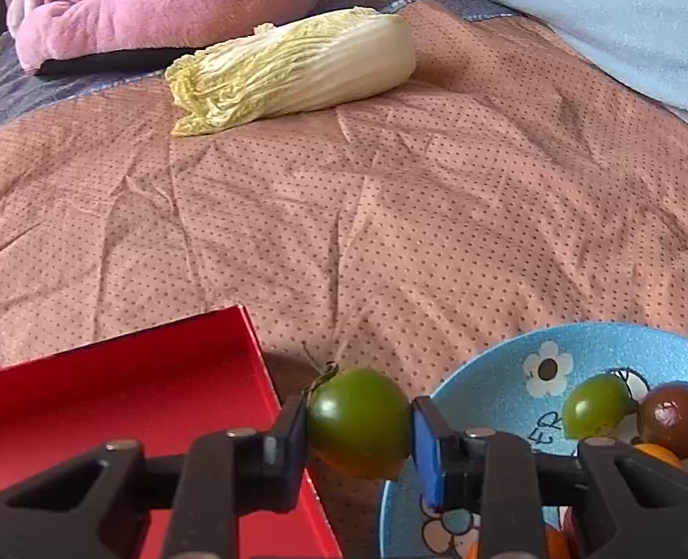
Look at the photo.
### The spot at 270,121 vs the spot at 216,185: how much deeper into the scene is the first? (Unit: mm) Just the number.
58

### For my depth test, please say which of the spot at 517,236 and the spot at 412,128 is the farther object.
spot at 412,128

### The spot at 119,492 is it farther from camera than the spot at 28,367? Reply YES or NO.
NO.

